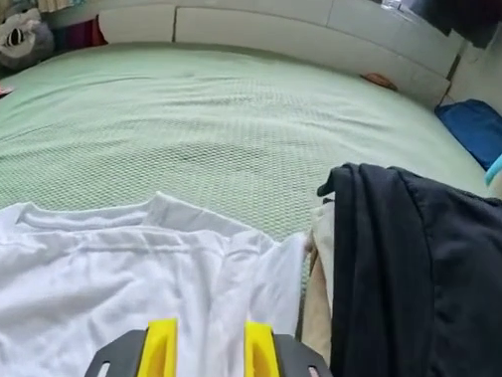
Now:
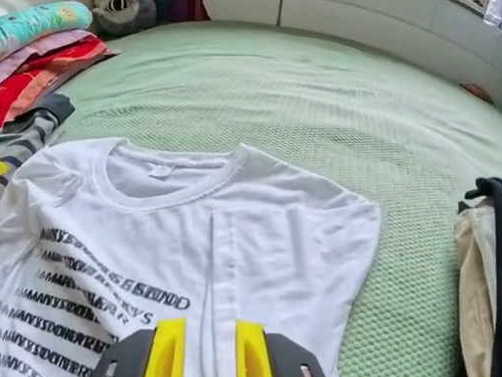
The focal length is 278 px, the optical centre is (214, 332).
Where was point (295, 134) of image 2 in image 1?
[141, 161]
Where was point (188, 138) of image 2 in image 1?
[36, 187]
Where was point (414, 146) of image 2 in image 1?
[279, 147]
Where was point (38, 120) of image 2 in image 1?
out of view
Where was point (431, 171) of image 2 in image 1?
[296, 170]
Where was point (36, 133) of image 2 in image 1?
out of view
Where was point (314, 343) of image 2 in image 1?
out of view
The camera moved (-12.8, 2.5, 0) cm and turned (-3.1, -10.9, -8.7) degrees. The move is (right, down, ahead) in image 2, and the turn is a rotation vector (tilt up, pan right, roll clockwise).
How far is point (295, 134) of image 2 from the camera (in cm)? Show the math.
Same point in image 1: (141, 161)
Lens distortion: too large to triangulate
Depth ≈ 36.8 cm
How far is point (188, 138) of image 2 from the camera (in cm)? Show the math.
Same point in image 1: (36, 187)
Lens distortion: too large to triangulate
Depth ≈ 37.6 cm
